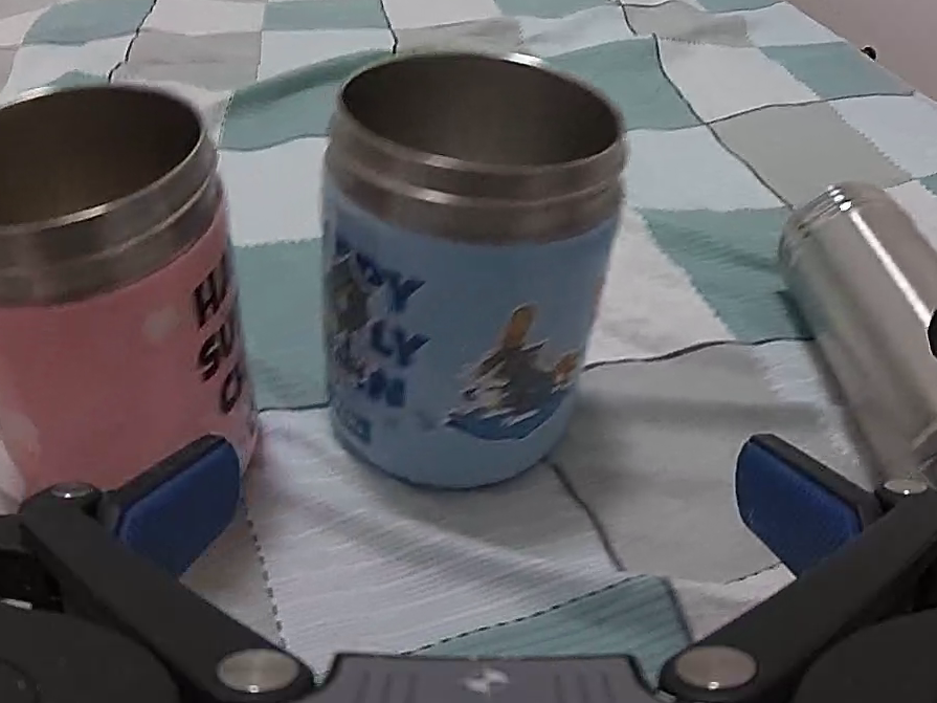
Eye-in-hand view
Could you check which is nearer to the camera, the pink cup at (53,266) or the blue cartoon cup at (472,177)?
the pink cup
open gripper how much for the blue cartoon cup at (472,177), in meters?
0.072 m
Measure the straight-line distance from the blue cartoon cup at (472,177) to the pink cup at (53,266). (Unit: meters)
0.092 m
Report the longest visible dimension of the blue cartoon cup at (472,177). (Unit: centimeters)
12.7 cm
